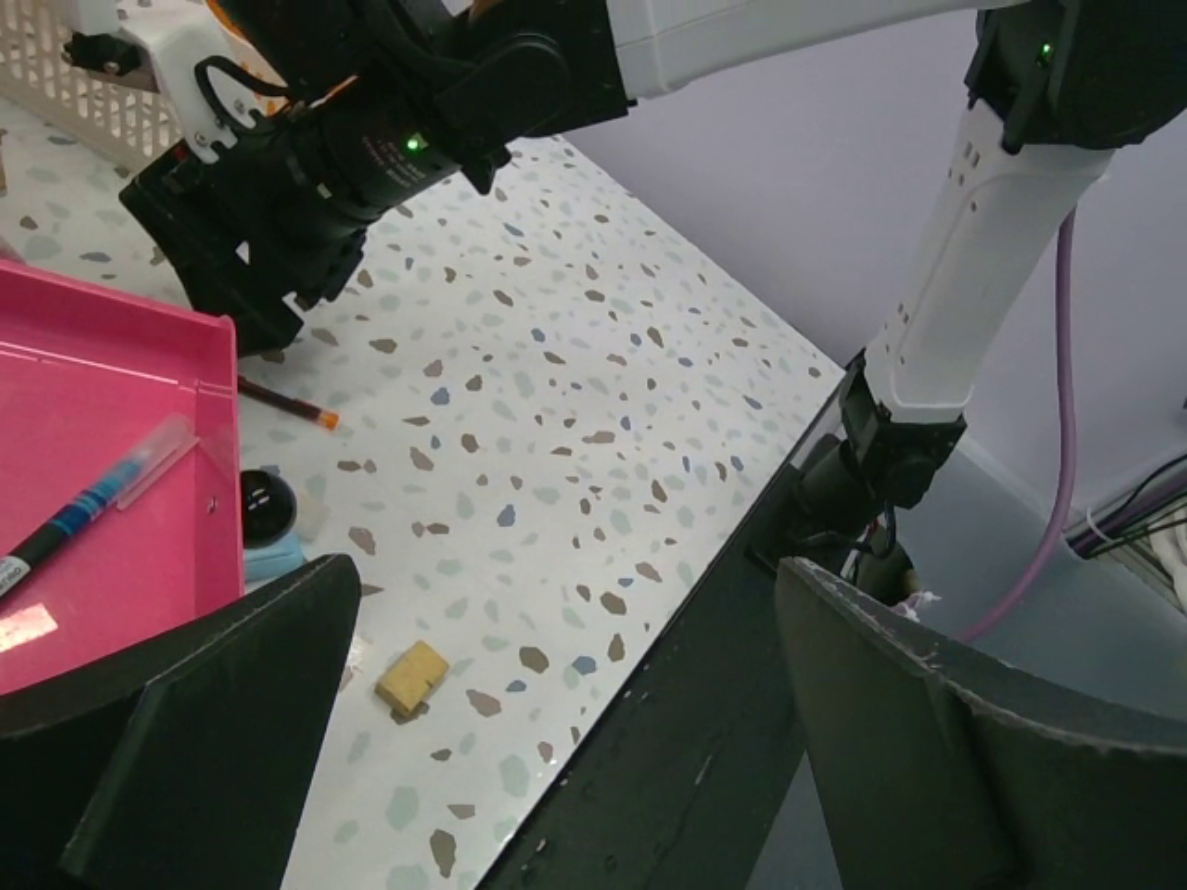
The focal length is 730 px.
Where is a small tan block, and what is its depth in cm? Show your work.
Pixel: (412, 673)
Opposite edges: (388, 705), (433, 651)
Span in pixels = √((433 − 388)² + (705 − 651)²) = 70 px
Actual span ≈ 3.4 cm
Depth = focal length × actual span / span in pixels = 730 × 3.4 / 70 = 35.5 cm
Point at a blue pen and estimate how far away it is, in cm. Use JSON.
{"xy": [93, 503], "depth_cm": 24.6}
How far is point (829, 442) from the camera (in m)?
0.673
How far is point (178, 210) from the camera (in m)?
0.337
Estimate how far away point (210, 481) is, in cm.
27.0
